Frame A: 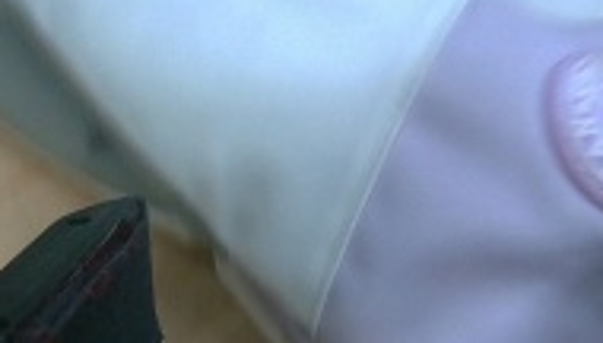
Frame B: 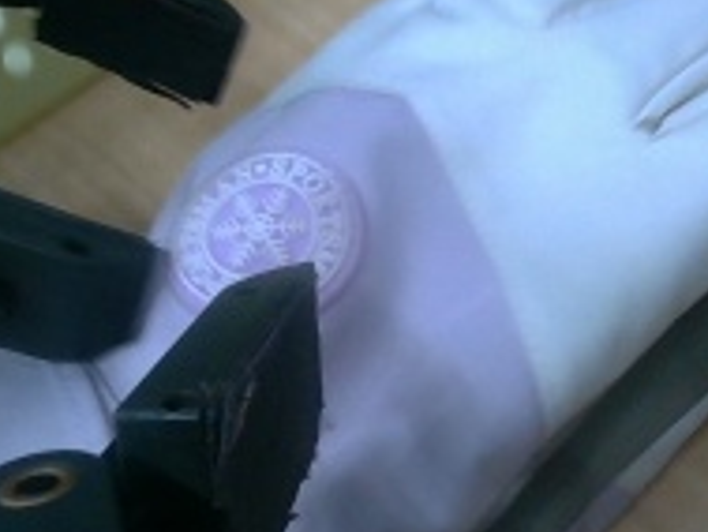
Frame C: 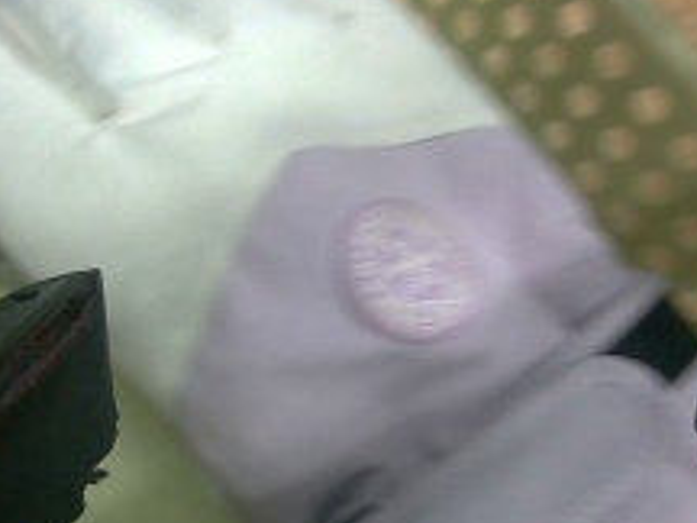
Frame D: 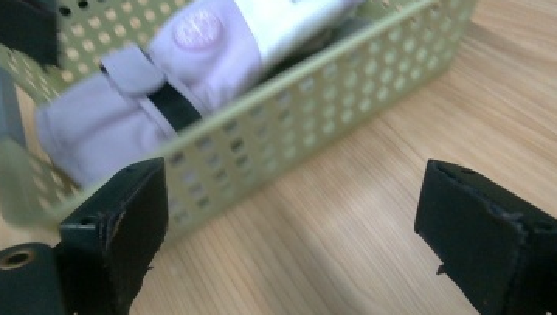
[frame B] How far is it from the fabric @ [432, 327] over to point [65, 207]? 0.198 m
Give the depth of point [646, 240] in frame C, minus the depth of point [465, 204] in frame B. 0.078 m
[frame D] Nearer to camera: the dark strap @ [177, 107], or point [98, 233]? point [98, 233]
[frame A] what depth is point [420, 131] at 0.099 m
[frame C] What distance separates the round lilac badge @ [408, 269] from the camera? 0.128 m
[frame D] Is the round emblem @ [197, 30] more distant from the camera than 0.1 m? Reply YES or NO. YES
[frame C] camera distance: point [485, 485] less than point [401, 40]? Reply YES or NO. YES
